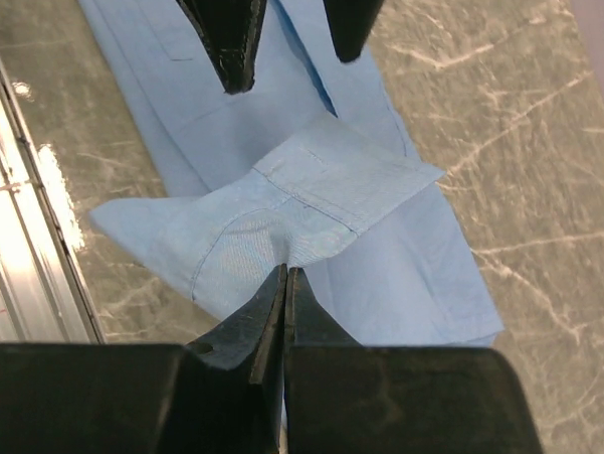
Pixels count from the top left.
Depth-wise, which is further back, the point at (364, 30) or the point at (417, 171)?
The point at (364, 30) lies farther out.
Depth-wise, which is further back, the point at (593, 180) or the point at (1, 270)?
The point at (593, 180) lies farther out.
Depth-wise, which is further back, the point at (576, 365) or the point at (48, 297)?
The point at (576, 365) lies farther out.
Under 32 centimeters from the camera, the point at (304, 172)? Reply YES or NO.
YES
